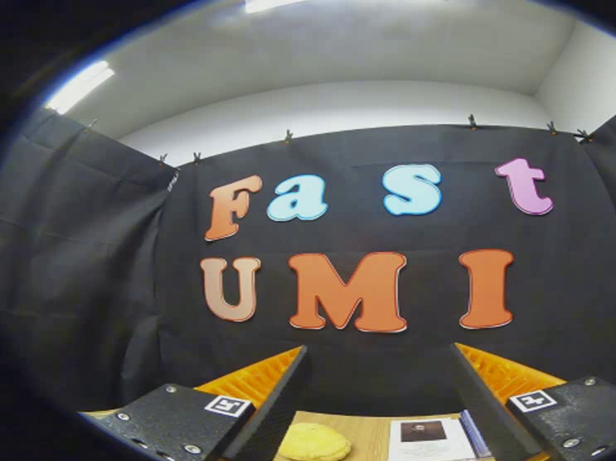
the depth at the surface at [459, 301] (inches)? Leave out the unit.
19.8

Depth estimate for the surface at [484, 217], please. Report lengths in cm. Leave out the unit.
51.7

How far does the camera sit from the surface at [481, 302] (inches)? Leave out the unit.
18.8

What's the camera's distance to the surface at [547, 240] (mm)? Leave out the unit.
428

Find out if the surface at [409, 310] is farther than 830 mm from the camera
No.

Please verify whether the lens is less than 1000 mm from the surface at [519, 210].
Yes.

